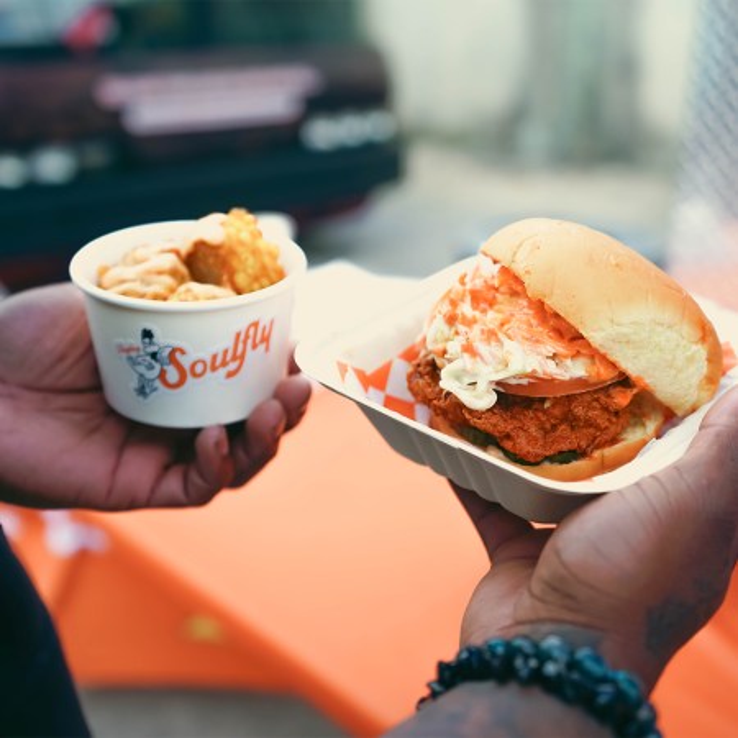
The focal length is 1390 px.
(1) wondering how long the top bun at (617, 305) is
Give it in cm. Round it.
Solution: Somewhere around 11 cm.
(2) From the image, estimate how long the paper cup rim at (181, 305) really is. Give it in cm. Round it.
Solution: It's 10 cm long.
(3) How about the fried chicken sandwich at (563, 350), does it exceed 26 cm across?
Solution: no
(4) Looking at the white paper cup at (187, 337), how wide is it? Give it in cm. Round it.
Solution: It measures about 9 cm.
